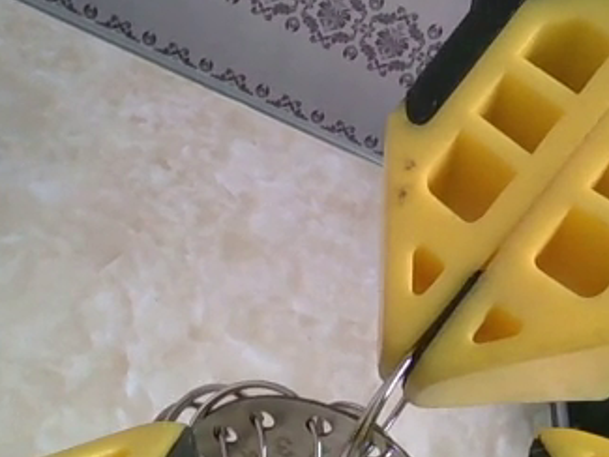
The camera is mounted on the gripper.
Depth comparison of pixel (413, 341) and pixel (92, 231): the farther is pixel (92, 231).
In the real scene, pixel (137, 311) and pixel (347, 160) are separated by 260 mm, point to point.
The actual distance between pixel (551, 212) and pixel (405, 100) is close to 28 mm.
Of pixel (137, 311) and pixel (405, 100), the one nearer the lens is pixel (405, 100).
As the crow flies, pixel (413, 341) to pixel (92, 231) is 400 mm.
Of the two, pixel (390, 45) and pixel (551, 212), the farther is pixel (390, 45).
